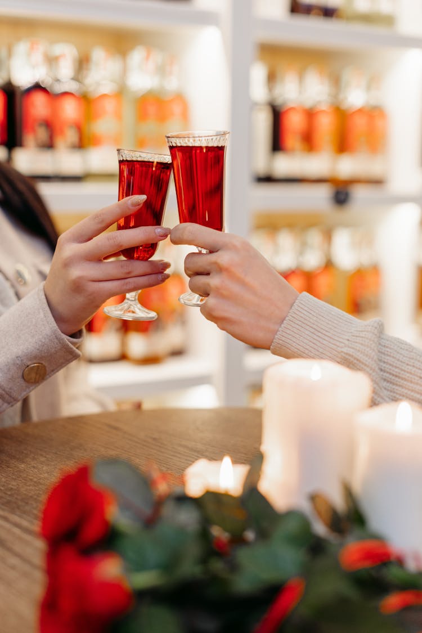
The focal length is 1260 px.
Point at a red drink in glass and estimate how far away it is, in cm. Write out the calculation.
Position in the image: (198, 182)
Endpoints: (198, 131), (198, 304)
Size in pixels = 304 − 131 = 173 px
Actual size ≈ 18.0 cm
Depth = focal length × actual size ÷ size in pixels = 1260 × 18.0 ÷ 173 = 131.1 cm
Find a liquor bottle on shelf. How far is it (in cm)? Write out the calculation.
Position in the image: (33, 107)
Endpoints: (30, 39), (35, 176)
Size in pixels = √((35 − 30)² + (176 − 39)²) = 137 px
Actual size ≈ 23.0 cm
Depth = focal length × actual size ÷ size in pixels = 1260 × 23.0 ÷ 137 = 211.5 cm
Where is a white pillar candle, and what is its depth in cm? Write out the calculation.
Position in the image: (309, 430)
Endpoints: (293, 507), (323, 360)
Size in pixels = √((323 − 293)² + (507 − 360)²) = 150 px
Actual size ≈ 11.7 cm
Depth = focal length × actual size ÷ size in pixels = 1260 × 11.7 ÷ 150 = 98.3 cm
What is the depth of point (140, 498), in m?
0.877
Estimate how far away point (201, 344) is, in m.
2.378
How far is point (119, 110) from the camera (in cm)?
220.8
